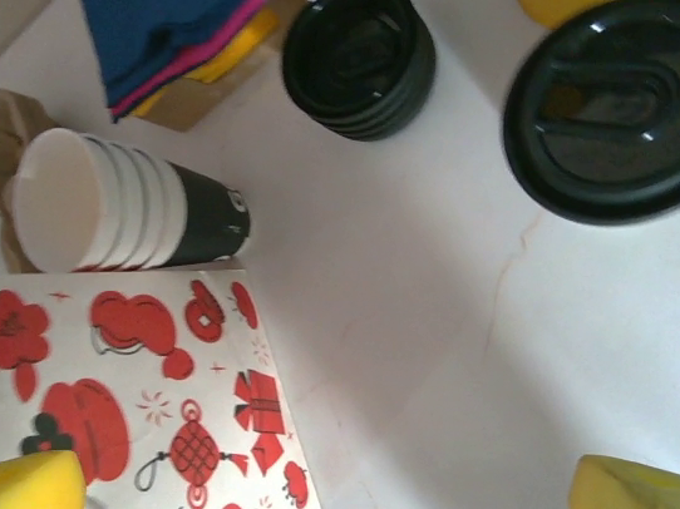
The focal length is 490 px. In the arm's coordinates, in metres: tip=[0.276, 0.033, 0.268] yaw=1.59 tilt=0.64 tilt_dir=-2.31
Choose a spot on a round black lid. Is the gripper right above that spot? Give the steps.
Round black lid: at (614, 118)
Going straight down, the gripper lands at: (515, 338)
Error right in the picture ~ 0.050 m
Error up in the picture ~ 0.099 m
Picture right, in the arm's axes = (cos(yaw), sin(yaw)) = (cos(1.59), sin(1.59)) = (-0.019, 1.000)
Picture up, in the arm's axes = (-sin(yaw), cos(yaw)) = (-1.000, -0.019)
Move = error right * picture right + error up * picture up = 0.050 * (-0.019, 1.000) + 0.099 * (-1.000, -0.019) = (-0.100, 0.048) m
Target = tip + move = (0.276, 0.033) + (-0.100, 0.048) = (0.176, 0.081) m
Length of the move = sqrt((-0.100)**2 + 0.048**2) = 0.111 m
Lined up (within 0.02 m)? 0.111 >= 0.02, so no
